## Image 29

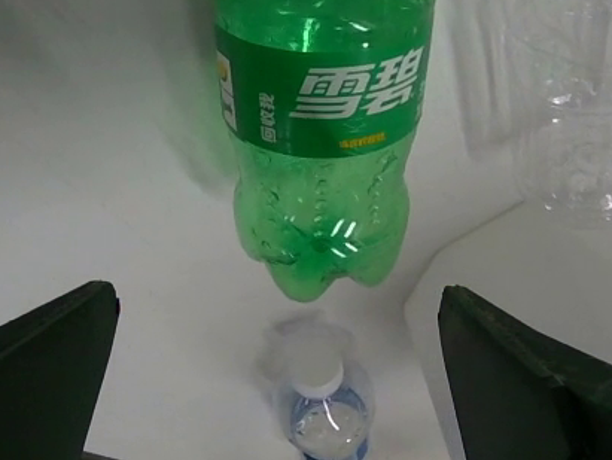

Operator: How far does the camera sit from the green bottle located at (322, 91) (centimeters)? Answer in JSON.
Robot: {"result_cm": 14.9}
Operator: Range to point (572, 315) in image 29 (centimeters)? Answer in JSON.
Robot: {"result_cm": 28.4}
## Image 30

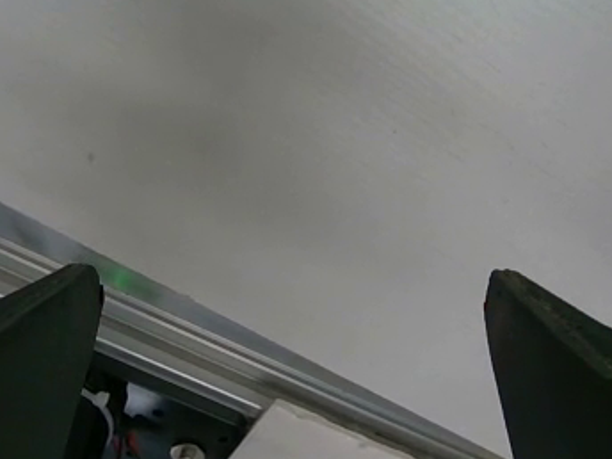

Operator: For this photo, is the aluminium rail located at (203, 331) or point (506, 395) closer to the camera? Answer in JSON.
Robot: {"result": "point (506, 395)"}
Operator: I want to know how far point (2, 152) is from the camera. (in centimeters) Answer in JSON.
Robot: {"result_cm": 31.5}
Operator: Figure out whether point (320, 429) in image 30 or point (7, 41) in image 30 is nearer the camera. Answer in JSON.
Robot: {"result": "point (7, 41) in image 30"}
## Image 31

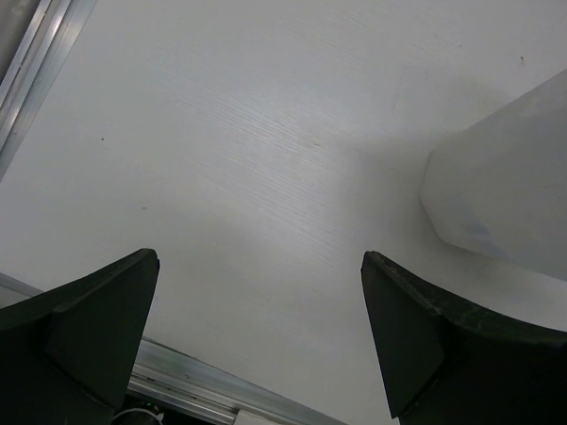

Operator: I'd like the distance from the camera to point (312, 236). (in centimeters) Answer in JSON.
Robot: {"result_cm": 45.4}
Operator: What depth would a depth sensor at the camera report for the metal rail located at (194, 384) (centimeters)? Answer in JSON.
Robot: {"result_cm": 43.6}
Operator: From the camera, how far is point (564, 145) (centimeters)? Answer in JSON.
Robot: {"result_cm": 25.0}
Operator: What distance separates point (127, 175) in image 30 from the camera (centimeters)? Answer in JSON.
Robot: {"result_cm": 31.8}
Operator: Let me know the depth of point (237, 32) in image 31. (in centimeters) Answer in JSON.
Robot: {"result_cm": 44.5}
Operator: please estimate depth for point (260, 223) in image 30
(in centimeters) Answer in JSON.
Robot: {"result_cm": 32.9}
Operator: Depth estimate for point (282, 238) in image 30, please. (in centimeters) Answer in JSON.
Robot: {"result_cm": 33.3}
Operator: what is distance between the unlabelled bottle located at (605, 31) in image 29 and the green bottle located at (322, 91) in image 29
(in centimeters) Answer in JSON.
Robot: {"result_cm": 15.6}
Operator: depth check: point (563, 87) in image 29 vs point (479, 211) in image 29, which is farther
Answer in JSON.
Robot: {"result": "point (479, 211) in image 29"}
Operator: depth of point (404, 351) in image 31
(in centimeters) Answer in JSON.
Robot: {"result_cm": 10.4}
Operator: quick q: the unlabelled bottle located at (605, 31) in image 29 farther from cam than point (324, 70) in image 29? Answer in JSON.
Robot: {"result": true}
